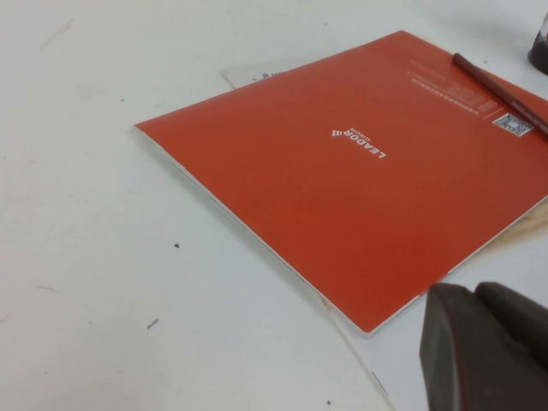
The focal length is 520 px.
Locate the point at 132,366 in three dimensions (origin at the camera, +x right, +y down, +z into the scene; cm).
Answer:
(-6.6, 7.2, 24.1)

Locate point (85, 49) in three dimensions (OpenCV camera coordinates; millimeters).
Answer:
(-165, -139, 453)

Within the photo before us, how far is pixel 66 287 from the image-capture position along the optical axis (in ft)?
0.894

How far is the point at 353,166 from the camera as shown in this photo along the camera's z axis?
34.0 cm

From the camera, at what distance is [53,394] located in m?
0.232

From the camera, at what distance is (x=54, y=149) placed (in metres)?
0.354

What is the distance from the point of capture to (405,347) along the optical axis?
0.248 metres

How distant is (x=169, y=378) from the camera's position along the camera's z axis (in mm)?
237

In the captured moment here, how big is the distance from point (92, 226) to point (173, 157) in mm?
69

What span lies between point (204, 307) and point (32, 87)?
0.254 m

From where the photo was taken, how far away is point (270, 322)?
0.258m

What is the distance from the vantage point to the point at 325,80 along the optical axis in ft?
1.383

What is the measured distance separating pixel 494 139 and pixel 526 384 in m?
0.327

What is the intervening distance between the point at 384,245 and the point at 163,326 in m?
0.125

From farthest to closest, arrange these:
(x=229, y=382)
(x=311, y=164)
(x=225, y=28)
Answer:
1. (x=225, y=28)
2. (x=311, y=164)
3. (x=229, y=382)

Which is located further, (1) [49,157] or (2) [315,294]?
(1) [49,157]

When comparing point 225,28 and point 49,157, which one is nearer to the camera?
point 49,157

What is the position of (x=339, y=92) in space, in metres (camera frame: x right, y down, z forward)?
(0.050, -0.093, 0.409)

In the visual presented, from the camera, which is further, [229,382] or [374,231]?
[374,231]

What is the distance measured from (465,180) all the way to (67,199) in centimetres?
24.9

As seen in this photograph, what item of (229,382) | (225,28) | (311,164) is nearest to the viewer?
(229,382)

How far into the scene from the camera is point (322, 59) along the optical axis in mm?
454

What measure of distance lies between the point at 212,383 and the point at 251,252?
78 mm
